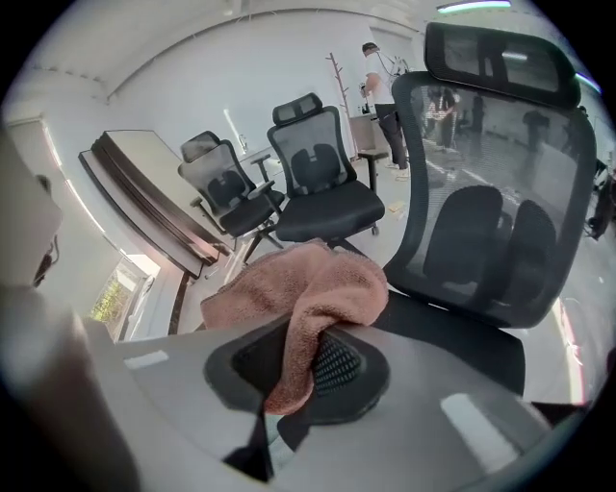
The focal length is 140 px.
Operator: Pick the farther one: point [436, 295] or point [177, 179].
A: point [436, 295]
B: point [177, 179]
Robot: B
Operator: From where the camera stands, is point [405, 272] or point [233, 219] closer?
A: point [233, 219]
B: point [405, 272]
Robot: B
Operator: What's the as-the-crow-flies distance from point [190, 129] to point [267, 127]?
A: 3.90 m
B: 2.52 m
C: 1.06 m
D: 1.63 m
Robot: C
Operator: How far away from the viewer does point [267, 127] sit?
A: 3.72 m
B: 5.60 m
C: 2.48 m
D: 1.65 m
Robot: D
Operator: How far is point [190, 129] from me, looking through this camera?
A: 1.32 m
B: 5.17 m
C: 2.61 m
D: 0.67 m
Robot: A
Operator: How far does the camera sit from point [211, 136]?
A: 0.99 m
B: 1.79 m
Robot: A
